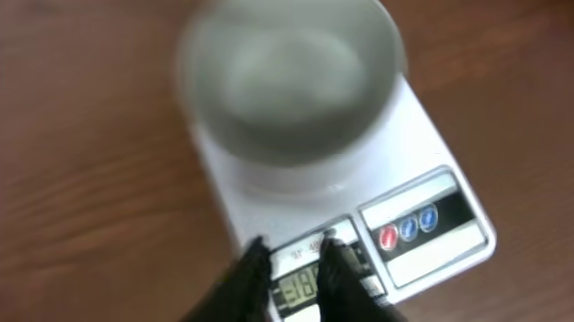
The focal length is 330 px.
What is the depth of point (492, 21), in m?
0.26
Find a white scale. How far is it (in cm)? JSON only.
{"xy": [388, 195], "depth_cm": 21.2}
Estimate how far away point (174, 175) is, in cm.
25.3
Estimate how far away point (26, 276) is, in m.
0.24
